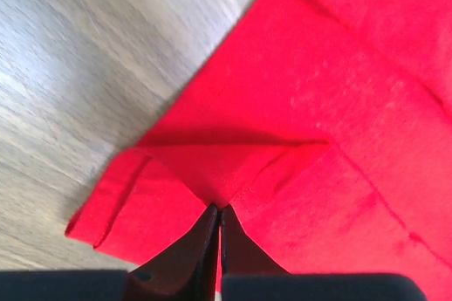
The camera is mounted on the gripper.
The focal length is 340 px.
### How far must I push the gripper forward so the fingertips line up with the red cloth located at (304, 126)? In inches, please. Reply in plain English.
In the pointing direction, the distance still to close between the jaws and the red cloth located at (304, 126) is 1.9in.

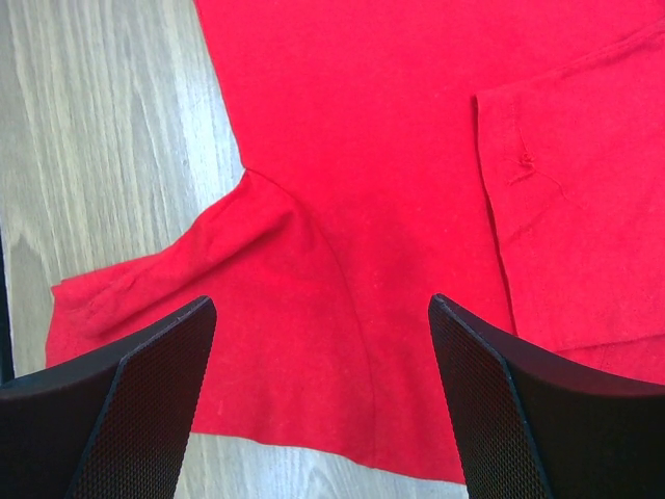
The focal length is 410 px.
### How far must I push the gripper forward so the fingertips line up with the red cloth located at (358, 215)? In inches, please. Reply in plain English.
In the pointing direction, the distance still to close between the jaws and the red cloth located at (358, 215) is 3.9in.

